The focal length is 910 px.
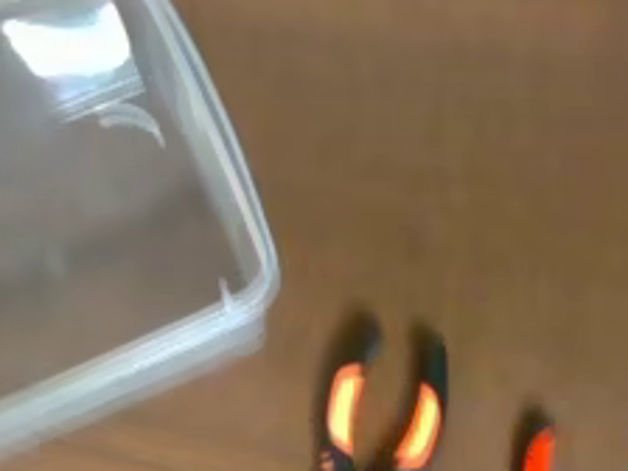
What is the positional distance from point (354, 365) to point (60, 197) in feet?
0.596

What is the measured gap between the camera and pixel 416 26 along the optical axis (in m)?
0.514

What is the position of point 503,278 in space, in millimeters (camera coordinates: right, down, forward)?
(92, 22, 461)

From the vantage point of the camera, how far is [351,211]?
0.475 metres

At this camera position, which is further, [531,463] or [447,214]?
[447,214]

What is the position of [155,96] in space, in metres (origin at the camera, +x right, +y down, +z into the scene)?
(-0.087, -0.075, 0.498)

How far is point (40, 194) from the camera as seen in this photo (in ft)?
1.574

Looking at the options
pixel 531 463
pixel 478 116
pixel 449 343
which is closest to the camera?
pixel 531 463

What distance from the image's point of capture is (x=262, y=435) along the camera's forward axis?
433 mm

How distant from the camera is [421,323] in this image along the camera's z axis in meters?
0.453

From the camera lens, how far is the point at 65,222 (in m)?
0.473

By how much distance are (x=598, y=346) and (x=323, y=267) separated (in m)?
0.136

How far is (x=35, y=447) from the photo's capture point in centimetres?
43.0

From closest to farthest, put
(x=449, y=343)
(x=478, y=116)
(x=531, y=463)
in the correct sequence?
(x=531, y=463) < (x=449, y=343) < (x=478, y=116)

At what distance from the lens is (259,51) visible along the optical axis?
51.0 cm

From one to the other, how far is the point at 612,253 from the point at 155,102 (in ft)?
0.813

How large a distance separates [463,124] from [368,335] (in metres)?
0.126

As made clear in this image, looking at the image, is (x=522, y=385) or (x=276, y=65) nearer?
(x=522, y=385)

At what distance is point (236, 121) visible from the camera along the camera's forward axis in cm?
49.4

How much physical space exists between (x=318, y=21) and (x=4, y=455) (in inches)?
11.27

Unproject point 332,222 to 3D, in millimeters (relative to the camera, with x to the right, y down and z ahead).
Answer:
(8, -6, 472)

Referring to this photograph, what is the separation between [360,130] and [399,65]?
0.043 metres
